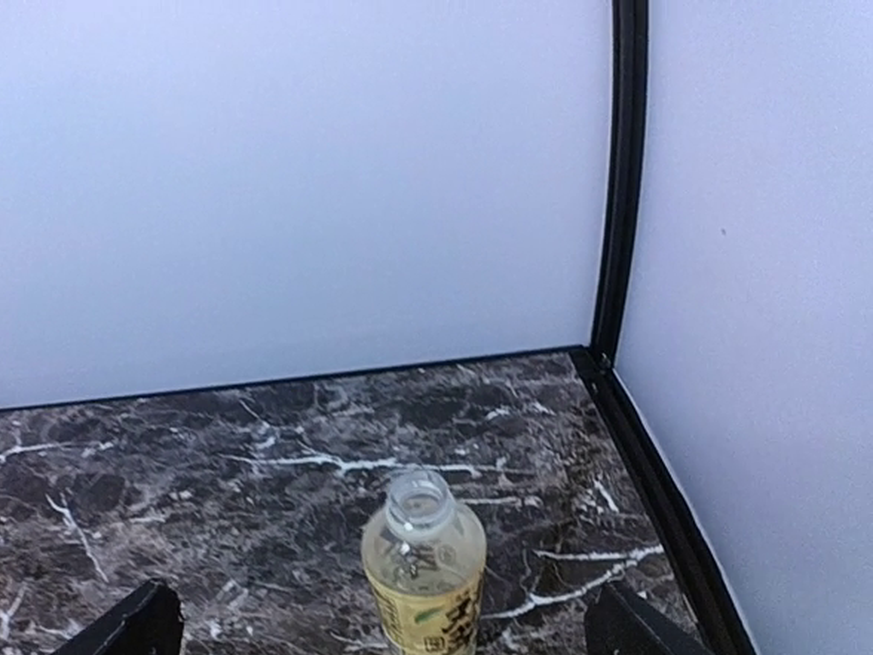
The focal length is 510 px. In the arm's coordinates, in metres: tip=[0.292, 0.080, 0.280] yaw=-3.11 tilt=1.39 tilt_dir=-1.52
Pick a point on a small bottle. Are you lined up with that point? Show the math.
Small bottle: pixel (422, 542)
Going straight down, the gripper lands: below the image
Offset right in the image ≈ 0.006 m
Offset up in the image ≈ 0.079 m
Image right, in the arm's axes = (cos(yaw), sin(yaw)) = (cos(-3.11), sin(-3.11)) = (-1.000, -0.032)
Image up, in the arm's axes = (-sin(yaw), cos(yaw)) = (0.032, -1.000)
Move = offset right × image right + offset up × image up = 0.006 × (-1.000, -0.032) + 0.079 × (0.032, -1.000) = (-0.003, -0.079) m
New position = tip + move = (0.292, 0.080) + (-0.003, -0.079) = (0.289, 0.001) m
Distance to move = √((-0.003)² + (-0.079)²) = 0.079 m
Lined up (within 0.02 m)? 0.079 ≥ 0.02, so no
